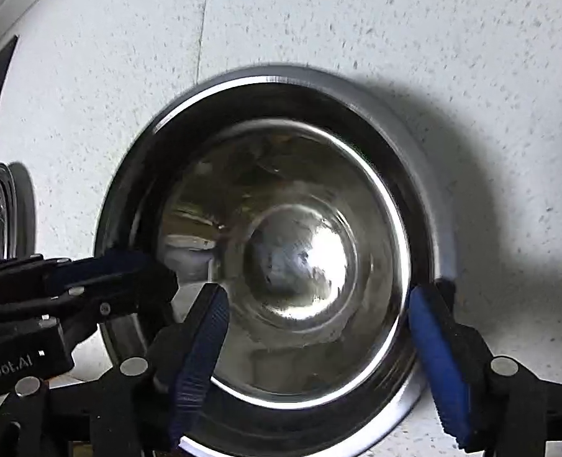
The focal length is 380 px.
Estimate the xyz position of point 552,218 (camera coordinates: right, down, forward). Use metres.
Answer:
(0.112, -0.001, 0.129)

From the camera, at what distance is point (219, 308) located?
110 millimetres

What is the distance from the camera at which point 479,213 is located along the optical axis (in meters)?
0.145

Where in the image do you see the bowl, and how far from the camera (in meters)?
(293, 267), 0.178 meters

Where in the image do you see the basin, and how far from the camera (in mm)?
(436,223), 119 mm

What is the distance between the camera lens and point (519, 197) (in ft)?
0.449

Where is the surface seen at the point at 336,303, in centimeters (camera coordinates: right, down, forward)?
(2.5, 3.4, 16.7)

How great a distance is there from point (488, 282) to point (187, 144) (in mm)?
151

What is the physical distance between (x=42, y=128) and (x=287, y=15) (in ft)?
0.935

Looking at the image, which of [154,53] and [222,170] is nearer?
[222,170]

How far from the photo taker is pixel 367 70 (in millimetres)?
175

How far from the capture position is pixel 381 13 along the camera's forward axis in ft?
0.576

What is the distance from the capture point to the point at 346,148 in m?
0.157

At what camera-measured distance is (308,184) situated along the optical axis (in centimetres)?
17.3

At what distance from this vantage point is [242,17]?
0.723 ft

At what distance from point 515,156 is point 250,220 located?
0.416ft

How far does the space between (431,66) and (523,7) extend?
6.3 centimetres

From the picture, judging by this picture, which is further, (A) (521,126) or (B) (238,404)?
(B) (238,404)

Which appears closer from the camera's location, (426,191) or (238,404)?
(426,191)
